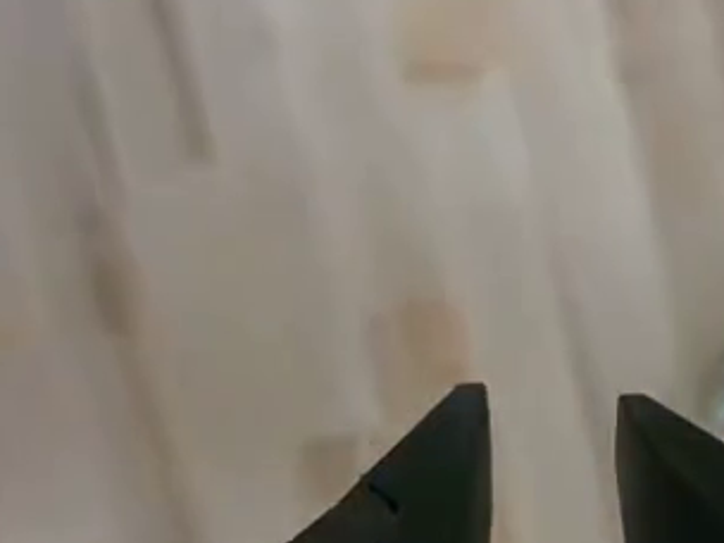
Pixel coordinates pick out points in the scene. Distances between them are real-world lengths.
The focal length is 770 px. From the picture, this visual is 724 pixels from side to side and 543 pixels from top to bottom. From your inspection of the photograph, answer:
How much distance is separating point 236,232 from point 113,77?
0.096 m

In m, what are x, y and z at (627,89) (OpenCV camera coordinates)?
(0.129, -0.089, 0.362)

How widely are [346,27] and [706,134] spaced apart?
18.3 cm

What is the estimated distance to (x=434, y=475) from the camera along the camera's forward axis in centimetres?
7.6

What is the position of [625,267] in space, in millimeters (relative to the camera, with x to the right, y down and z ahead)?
(128, -2, 360)

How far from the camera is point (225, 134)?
389 mm

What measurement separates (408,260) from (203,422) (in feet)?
0.413

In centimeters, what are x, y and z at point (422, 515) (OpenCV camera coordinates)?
(0.5, 2.2, 6.8)

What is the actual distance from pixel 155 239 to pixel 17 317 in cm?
7.6

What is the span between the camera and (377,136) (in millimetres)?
379

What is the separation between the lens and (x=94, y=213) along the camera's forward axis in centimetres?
39.7

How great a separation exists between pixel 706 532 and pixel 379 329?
0.309 metres

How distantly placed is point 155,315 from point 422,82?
171mm

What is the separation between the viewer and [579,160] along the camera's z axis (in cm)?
36.5

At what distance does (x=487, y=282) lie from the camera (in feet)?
1.212

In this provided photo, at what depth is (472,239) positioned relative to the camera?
37.1 centimetres

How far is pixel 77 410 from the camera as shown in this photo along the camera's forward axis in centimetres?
39.6

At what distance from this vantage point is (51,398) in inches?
15.65
